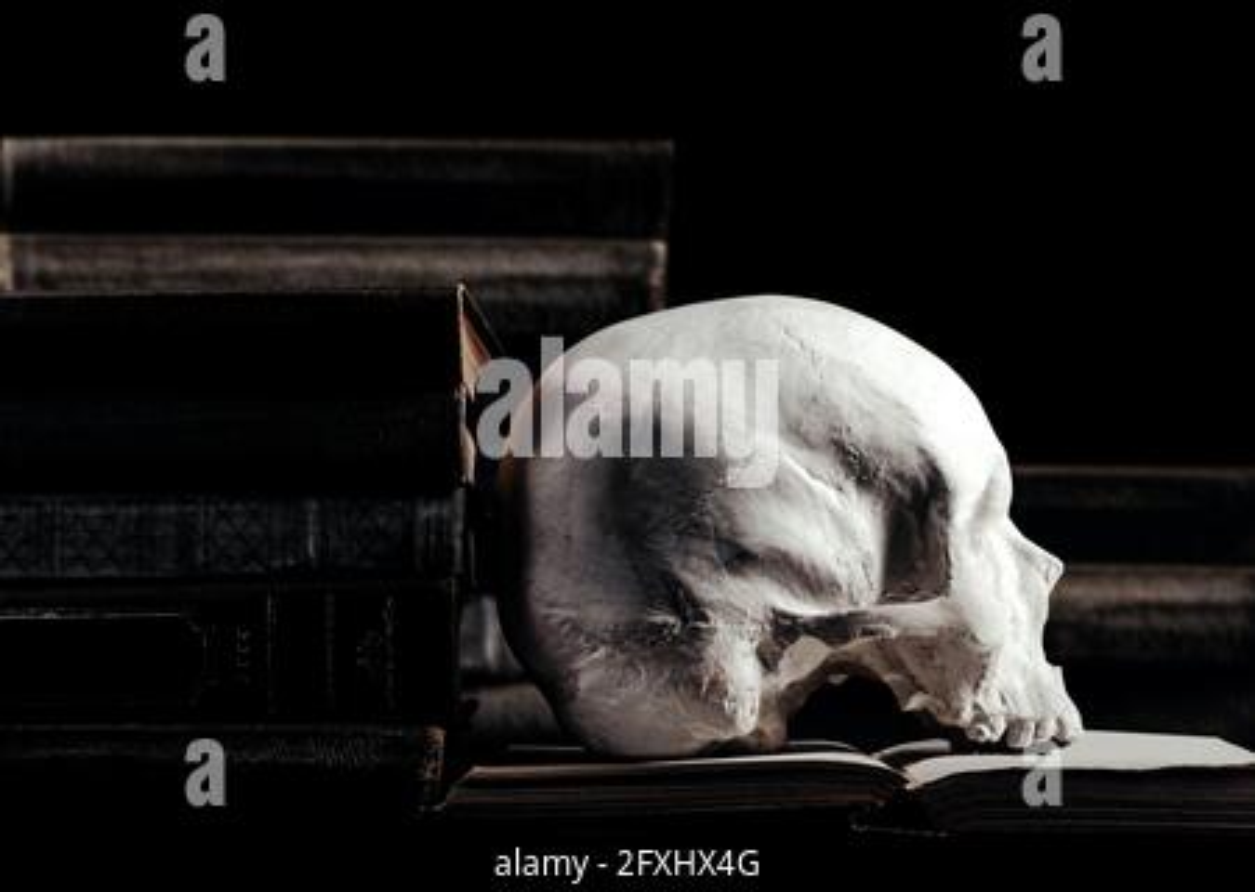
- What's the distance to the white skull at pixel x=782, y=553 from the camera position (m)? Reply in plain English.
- From the viewpoint of this photo, the white skull at pixel x=782, y=553 is 1.092 meters away.
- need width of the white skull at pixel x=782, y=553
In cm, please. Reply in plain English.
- The span of the white skull at pixel x=782, y=553 from edge to edge is 15.5 centimeters.
